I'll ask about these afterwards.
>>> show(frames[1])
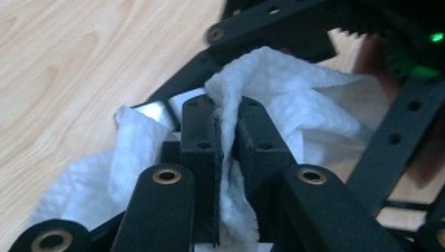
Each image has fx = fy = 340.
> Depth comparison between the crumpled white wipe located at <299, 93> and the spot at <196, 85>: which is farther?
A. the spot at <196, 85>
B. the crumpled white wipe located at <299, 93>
A. the spot at <196, 85>
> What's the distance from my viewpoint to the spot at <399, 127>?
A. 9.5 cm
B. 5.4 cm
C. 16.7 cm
A. 9.5 cm
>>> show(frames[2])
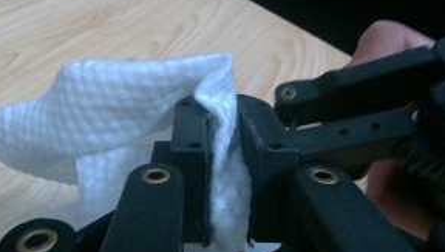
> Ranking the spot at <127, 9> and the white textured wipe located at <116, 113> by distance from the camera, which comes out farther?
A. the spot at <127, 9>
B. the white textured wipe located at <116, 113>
A. the spot at <127, 9>
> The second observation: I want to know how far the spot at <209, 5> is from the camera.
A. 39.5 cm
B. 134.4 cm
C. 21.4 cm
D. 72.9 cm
A. 39.5 cm
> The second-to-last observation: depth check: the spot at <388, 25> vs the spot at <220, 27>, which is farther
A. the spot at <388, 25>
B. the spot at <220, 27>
B. the spot at <220, 27>
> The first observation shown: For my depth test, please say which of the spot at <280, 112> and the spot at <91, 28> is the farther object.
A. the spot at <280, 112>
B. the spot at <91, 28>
B. the spot at <91, 28>
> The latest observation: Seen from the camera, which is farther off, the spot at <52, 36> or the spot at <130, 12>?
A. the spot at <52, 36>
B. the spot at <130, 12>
B. the spot at <130, 12>
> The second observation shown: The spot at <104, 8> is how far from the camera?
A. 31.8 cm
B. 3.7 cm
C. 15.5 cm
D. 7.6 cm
A. 31.8 cm
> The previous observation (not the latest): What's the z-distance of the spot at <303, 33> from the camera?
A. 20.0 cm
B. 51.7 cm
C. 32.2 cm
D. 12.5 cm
D. 12.5 cm
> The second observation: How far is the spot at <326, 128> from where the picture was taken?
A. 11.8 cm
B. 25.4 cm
A. 11.8 cm
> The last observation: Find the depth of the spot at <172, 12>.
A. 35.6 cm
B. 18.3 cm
A. 35.6 cm
